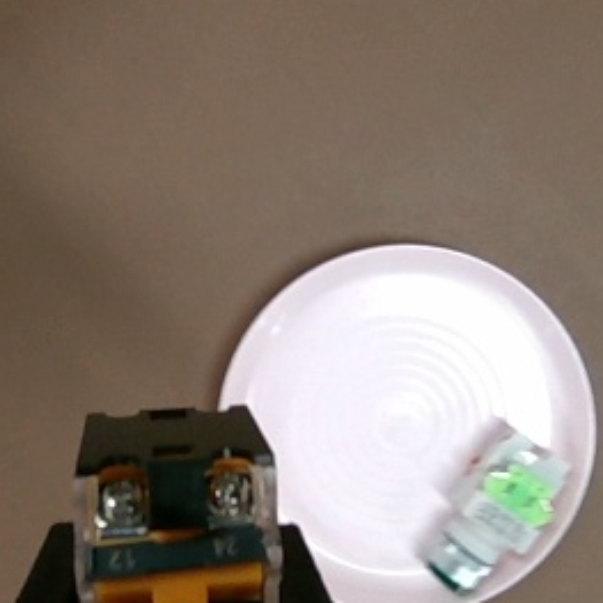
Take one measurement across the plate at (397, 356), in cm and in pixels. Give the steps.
Physical span ~ 18.5 cm
Edges: (339, 258), (508, 589)
Apparent span = sqrt((508 - 339)**2 + (589 - 258)**2) = 372 px
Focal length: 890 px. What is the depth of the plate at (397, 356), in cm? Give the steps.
Distance from the camera = focal length * physical span / apparent span = 890 * 18.5 / 372 = 44.3 cm
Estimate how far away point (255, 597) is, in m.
0.131
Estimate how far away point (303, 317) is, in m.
0.444
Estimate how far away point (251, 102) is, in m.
0.451
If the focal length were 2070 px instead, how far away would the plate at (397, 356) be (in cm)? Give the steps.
Distance from the camera = focal length * physical span / apparent span = 2070 * 18.5 / 372 = 102.9 cm
